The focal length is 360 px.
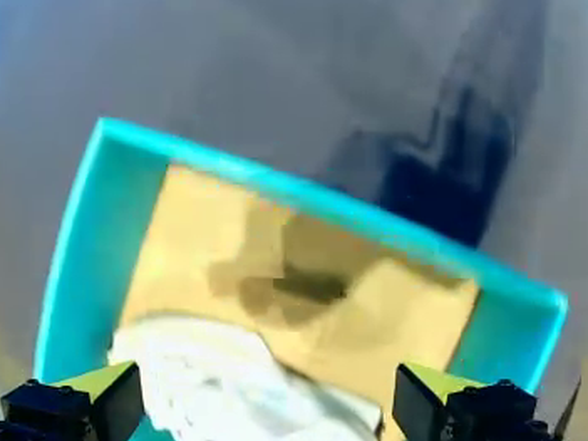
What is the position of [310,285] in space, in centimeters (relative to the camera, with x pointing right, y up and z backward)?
(1.7, -6.4, -34.7)

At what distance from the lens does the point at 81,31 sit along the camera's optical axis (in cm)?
36.6

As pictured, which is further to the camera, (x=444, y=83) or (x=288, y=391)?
(x=444, y=83)

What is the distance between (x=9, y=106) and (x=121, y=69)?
200mm

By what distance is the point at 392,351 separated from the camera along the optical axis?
342 mm

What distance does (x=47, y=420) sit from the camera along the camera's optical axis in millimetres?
56

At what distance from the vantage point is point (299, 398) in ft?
0.91

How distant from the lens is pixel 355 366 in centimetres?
34.3

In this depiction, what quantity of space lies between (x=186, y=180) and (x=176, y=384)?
7.92 inches

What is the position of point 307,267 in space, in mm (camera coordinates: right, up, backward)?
(13, -46, -347)

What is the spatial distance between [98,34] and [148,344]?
38.6 cm

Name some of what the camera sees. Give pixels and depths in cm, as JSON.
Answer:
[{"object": "grey-white shoe", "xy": [258, 420], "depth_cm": 25.0}]

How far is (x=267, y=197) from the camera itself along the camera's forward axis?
1.139 feet

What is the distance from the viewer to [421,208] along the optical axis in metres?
0.35

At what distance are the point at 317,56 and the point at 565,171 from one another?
33.4 cm

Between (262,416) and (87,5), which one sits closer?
(262,416)

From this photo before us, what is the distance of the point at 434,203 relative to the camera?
34.9cm

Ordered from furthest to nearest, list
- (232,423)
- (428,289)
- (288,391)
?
(428,289), (288,391), (232,423)
